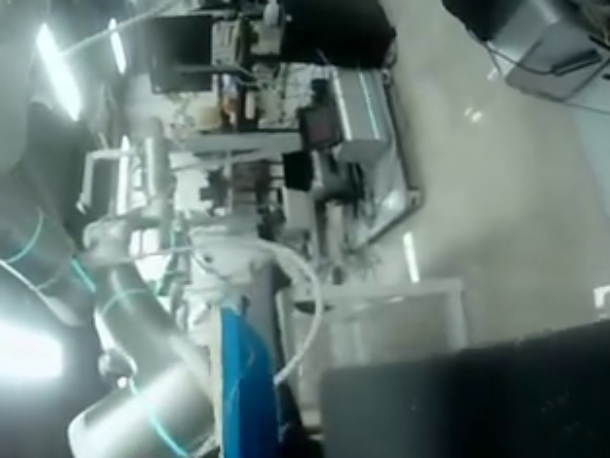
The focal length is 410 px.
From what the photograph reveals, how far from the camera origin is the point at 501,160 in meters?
1.21

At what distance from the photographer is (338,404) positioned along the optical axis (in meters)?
0.56

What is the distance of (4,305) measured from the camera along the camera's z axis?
3.15 meters

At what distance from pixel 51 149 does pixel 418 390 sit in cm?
557.6

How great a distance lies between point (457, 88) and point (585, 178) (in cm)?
69.4

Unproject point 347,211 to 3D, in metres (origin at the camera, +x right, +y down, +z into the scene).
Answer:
(0.256, -0.107, 2.458)

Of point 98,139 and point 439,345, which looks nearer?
point 439,345

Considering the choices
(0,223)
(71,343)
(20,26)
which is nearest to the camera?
(20,26)

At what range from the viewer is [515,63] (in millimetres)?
707

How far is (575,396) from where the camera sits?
0.523 feet

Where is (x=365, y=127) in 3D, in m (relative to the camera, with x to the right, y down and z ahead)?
(0.276, -0.459, 1.812)

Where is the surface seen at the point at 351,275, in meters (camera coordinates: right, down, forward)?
(0.302, 0.295, 2.633)

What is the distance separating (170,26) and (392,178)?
1272 millimetres

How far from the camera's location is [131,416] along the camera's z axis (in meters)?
0.33

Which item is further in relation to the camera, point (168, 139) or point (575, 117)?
point (168, 139)

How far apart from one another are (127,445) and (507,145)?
1268 millimetres

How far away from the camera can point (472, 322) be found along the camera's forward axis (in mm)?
1386

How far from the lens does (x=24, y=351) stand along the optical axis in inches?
100.32

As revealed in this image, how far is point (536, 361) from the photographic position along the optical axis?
0.19m

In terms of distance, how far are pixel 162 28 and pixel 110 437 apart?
1.93 metres

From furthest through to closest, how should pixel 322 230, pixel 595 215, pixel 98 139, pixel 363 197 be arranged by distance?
pixel 98 139, pixel 322 230, pixel 363 197, pixel 595 215

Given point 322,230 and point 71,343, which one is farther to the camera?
point 71,343

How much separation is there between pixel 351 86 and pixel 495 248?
1.03 metres
